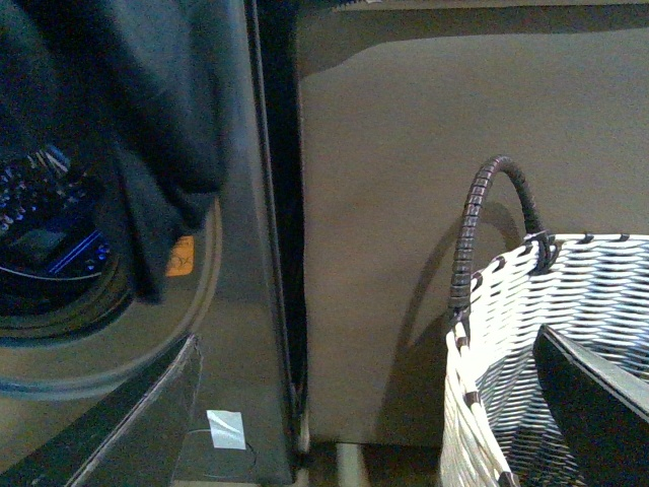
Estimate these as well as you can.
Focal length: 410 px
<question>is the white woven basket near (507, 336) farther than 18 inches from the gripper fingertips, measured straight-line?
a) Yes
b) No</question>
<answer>b)</answer>
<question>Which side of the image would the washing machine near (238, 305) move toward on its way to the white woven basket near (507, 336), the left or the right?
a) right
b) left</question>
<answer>a)</answer>
